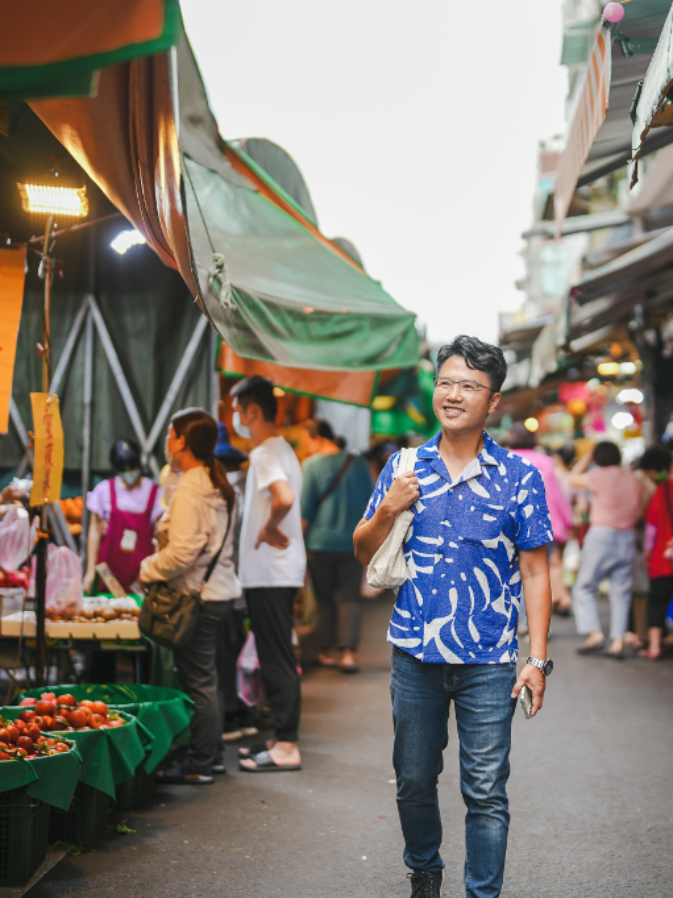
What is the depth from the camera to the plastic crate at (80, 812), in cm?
493.8
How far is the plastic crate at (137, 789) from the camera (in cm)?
555.5
